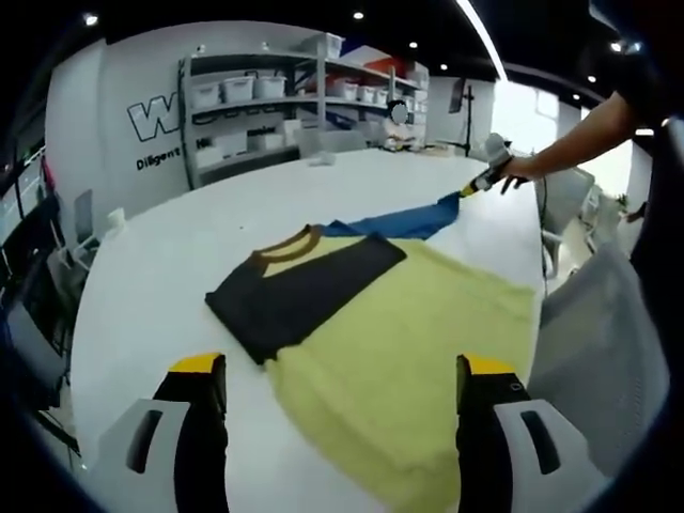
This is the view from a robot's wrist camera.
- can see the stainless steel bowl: No
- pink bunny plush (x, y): Not in view
